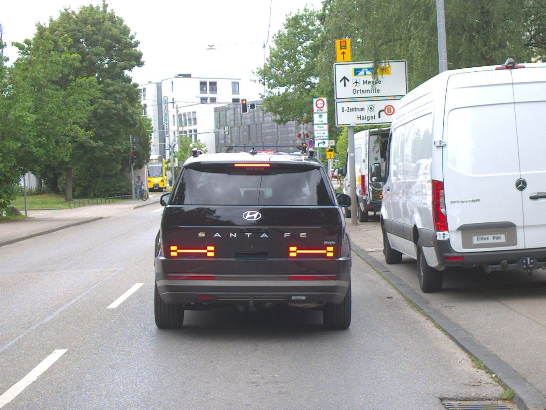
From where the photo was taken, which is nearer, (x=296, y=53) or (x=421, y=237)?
(x=421, y=237)

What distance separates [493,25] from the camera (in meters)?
29.7

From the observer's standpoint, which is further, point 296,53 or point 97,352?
point 296,53

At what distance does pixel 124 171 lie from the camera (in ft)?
232

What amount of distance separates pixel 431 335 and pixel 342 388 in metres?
2.77

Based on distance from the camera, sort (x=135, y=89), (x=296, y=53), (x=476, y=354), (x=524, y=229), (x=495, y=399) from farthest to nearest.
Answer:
(x=296, y=53)
(x=135, y=89)
(x=524, y=229)
(x=476, y=354)
(x=495, y=399)

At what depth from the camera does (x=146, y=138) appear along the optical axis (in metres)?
77.5

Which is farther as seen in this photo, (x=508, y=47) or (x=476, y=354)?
(x=508, y=47)

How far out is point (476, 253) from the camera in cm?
1287

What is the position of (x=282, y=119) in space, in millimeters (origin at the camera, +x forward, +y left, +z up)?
(75099, -592, 5451)

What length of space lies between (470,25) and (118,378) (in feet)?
68.6

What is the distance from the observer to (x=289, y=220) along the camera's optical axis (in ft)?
34.0

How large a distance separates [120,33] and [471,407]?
203 ft

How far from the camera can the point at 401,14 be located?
96.3 feet

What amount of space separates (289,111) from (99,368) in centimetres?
6525

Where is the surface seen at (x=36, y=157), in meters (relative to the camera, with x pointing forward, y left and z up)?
(44.42, 8.96, 1.79)

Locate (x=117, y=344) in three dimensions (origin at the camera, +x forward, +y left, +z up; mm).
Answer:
(10432, 1383, -1238)

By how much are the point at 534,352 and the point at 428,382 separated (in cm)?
141

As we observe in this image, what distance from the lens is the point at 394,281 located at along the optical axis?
16.6m

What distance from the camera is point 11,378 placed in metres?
8.79

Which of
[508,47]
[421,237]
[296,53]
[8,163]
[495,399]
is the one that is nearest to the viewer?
[495,399]

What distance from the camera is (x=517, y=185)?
12.8m

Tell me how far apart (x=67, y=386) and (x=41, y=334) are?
251 cm
